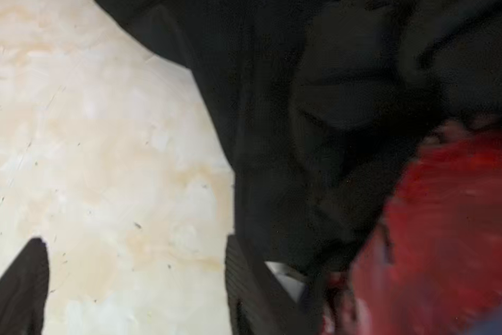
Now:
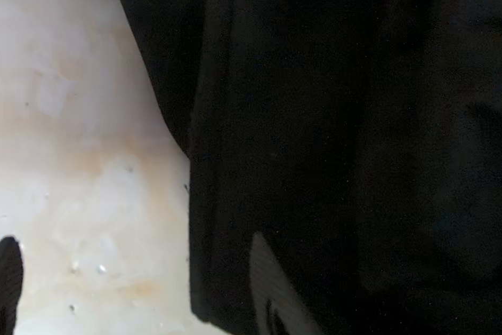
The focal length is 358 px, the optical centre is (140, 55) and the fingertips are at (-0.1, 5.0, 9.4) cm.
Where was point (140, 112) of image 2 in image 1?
[211, 151]
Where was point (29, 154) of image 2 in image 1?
[147, 170]
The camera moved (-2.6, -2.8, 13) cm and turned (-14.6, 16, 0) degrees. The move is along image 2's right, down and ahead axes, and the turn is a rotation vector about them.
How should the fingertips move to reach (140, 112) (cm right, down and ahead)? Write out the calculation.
In image 1: (211, 151)
Lens distortion: small, but non-square pixels can throw off triangulation
Estimated depth ≈ 16.9 cm
Right of the camera ≈ 0.0 cm
Down from the camera ≈ 2.5 cm
From the fingertips = (right, down, depth) − fingertips = (0.0, 2.5, 16.9) − (-0.1, 5.0, 9.4) = (0.1, -2.5, 7.5) cm
Between the fingers? no
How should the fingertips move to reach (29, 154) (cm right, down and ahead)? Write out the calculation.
In image 1: (147, 170)
Lens distortion: small, but non-square pixels can throw off triangulation
Estimated depth ≈ 15.7 cm
Right of the camera ≈ -4.9 cm
Down from the camera ≈ 4.1 cm
From the fingertips = (right, down, depth) − fingertips = (-4.9, 4.1, 15.7) − (-0.1, 5.0, 9.4) = (-4.8, -0.9, 6.3) cm
Between the fingers? no
